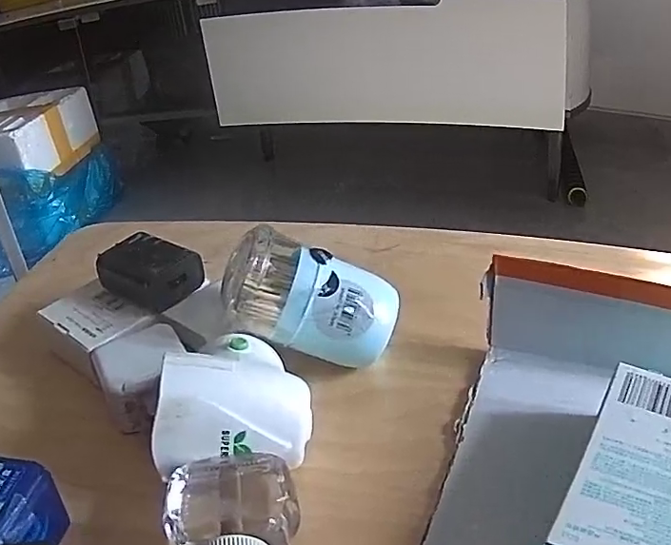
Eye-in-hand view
- What is the depth value of the surface at [382, 341]?
A. 233 centimeters
B. 60 centimeters
C. 31 centimeters
D. 118 centimeters
- C
- As seen in the photo, which lies farther from the camera: the surface at [256, 97] or the surface at [100, 543]?
A. the surface at [256, 97]
B. the surface at [100, 543]
- A
- I need the actual distance from the surface at [123, 325] to the surface at [382, 341], not the on-screen one.
A. 22 centimeters
B. 71 centimeters
C. 40 centimeters
D. 12 centimeters
- D
